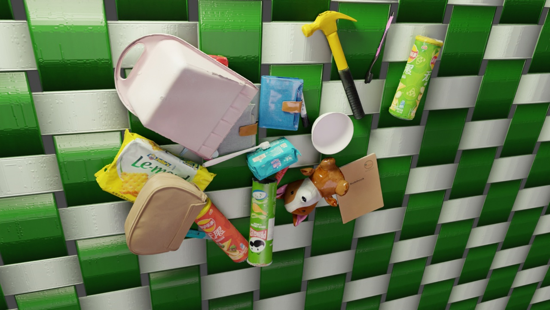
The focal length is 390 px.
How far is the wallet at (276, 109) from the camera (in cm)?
98.3
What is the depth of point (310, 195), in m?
1.028
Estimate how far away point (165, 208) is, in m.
0.871
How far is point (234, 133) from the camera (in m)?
0.969
